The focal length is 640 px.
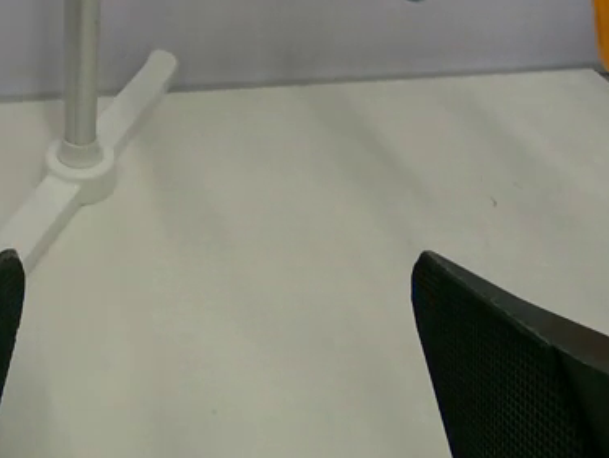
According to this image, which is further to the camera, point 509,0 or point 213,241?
point 509,0

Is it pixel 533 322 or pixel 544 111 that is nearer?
pixel 533 322

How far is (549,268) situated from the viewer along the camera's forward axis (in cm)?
54.3

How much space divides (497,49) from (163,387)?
0.599m

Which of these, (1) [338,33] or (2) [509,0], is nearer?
(1) [338,33]

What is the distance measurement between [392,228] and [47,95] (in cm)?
35.0

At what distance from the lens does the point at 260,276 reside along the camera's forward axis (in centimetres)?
47.0

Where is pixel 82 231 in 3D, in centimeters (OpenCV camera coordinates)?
(-16.6, 0.2, 46.3)

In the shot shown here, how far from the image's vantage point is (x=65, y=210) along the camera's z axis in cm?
45.4

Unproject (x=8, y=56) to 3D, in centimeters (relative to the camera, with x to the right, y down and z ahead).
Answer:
(-27.3, -16.0, 55.5)

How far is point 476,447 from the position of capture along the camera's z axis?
120 mm

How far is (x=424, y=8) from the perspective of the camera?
0.702m

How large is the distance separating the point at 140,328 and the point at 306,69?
387mm

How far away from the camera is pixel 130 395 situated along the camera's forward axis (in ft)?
1.250

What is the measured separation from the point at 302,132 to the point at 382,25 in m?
0.178

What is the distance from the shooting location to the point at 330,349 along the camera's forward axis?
438mm

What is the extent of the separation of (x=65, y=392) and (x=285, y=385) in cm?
13.5

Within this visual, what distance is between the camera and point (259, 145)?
0.582 m

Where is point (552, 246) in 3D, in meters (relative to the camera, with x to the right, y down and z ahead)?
(0.209, 0.014, 0.566)

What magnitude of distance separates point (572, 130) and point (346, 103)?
0.248 meters

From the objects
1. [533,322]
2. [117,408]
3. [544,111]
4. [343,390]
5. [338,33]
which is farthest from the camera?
[544,111]

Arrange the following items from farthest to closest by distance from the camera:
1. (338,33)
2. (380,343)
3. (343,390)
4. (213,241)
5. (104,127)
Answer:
(338,33) > (104,127) > (213,241) > (380,343) > (343,390)

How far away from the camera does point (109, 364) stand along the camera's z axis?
15.44 inches
